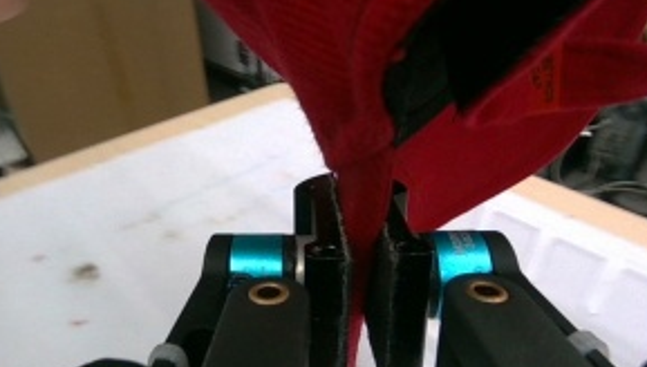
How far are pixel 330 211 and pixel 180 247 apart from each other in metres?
0.33

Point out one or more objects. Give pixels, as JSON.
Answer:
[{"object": "red fabric", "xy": [448, 30]}]

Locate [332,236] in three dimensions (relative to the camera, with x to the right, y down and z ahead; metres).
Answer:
(0.001, 0.009, 0.088)

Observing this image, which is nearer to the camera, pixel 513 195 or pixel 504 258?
pixel 504 258

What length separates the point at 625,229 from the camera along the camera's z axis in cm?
43.2

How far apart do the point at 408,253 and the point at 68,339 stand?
316 mm

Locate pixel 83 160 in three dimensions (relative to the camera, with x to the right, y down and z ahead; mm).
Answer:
(-288, -28, 568)

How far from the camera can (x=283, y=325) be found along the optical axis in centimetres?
6.3

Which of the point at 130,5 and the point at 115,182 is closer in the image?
the point at 115,182

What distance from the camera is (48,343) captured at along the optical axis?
0.31 m

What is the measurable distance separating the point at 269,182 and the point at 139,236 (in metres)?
0.13

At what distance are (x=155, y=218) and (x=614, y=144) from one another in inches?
63.21

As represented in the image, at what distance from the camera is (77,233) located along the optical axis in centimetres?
41.9

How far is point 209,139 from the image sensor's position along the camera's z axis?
0.57m

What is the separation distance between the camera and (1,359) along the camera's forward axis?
0.997 feet

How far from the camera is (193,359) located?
7.2 cm

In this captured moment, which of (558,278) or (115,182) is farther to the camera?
(115,182)

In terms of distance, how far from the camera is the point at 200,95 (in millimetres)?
2074
